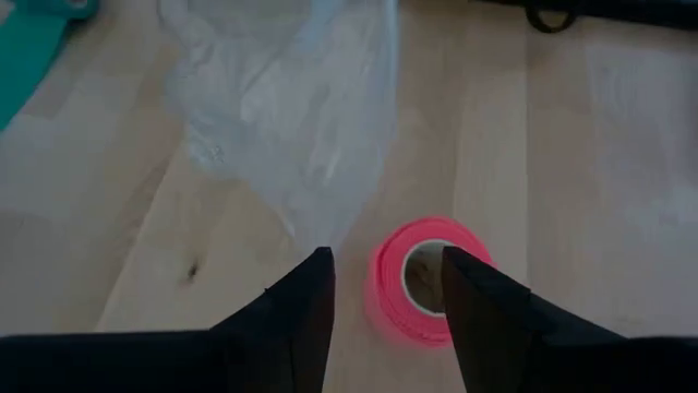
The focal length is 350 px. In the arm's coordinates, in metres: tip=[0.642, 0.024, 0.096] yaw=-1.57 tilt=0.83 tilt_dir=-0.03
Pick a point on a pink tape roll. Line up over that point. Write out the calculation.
Pink tape roll: pixel (410, 325)
Where the gripper would land: (377, 281)
Error right in the picture ~ 0.011 m
Error up in the picture ~ -0.016 m
Picture right, in the arm's axes = (cos(yaw), sin(yaw)) = (cos(-1.57), sin(-1.57)) = (0.001, -1.000)
Picture up, in the arm's axes = (-sin(yaw), cos(yaw)) = (1.000, 0.001)
Move = error right * picture right + error up * picture up = 0.011 * (0.001, -1.000) + (-0.016) * (1.000, 0.001) = (-0.016, -0.011) m
Goal = tip + move = (0.642, 0.024) + (-0.016, -0.011) = (0.626, 0.013) m
Length of the move = sqrt((-0.016)**2 + (-0.011)**2) = 0.019 m
Lined up to begin with (within 0.02 m)? 0.019 < 0.02, so yes
